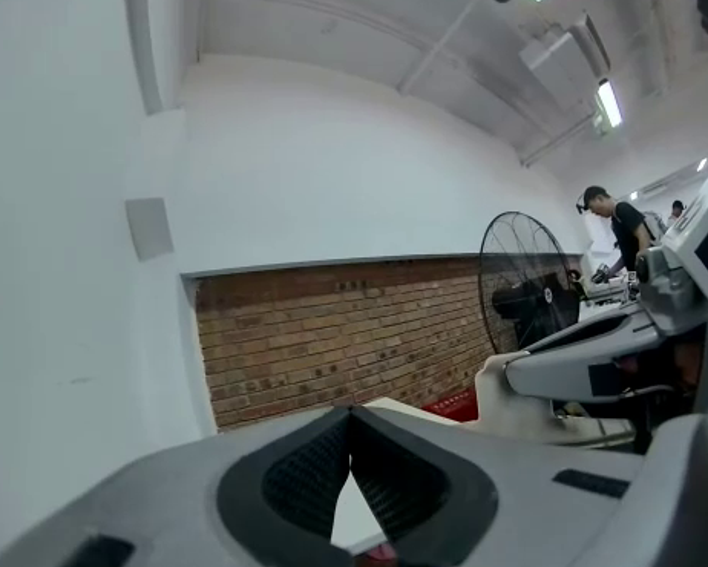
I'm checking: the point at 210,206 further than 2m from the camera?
no
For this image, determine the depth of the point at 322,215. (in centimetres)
~112.1cm
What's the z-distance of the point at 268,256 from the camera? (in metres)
~0.959m
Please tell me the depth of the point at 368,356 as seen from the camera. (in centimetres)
~119.3cm
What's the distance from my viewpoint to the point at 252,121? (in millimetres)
~1092mm
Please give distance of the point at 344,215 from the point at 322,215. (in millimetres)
~119mm
